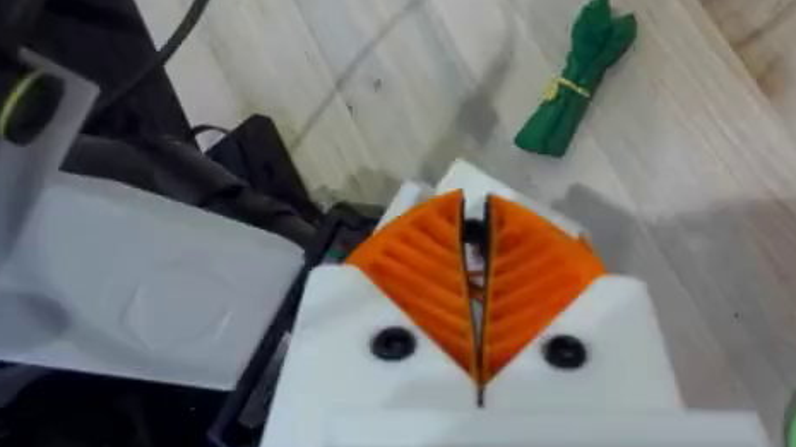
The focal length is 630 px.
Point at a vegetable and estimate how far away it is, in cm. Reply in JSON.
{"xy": [581, 76], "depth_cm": 36.5}
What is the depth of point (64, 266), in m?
0.175
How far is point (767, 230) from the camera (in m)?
0.343
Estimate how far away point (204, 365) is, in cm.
21.0
